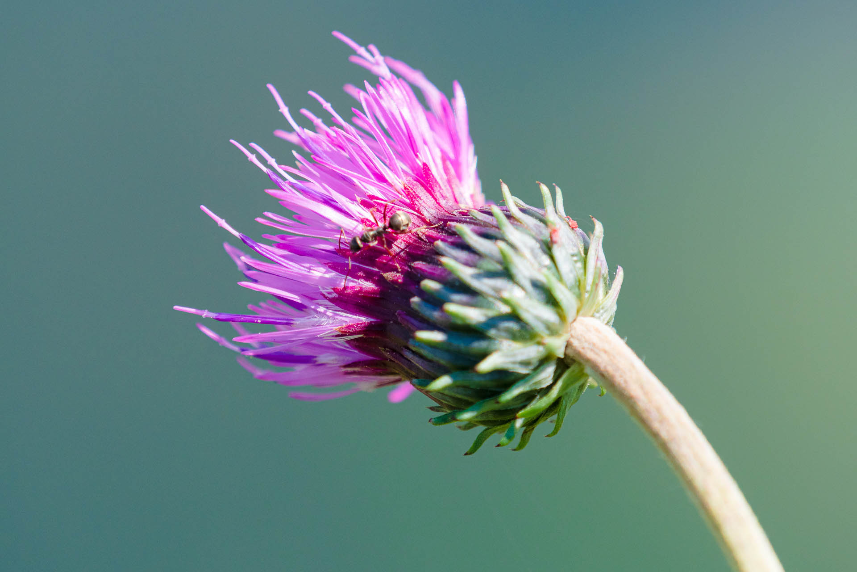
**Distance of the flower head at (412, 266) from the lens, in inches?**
1.9

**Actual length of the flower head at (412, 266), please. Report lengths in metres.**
0.025

